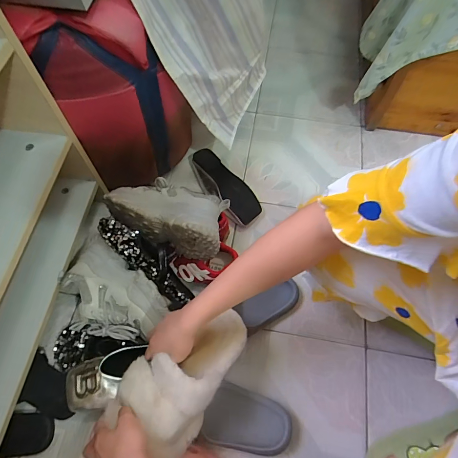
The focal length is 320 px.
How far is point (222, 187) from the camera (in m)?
0.773
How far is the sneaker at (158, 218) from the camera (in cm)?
62.5
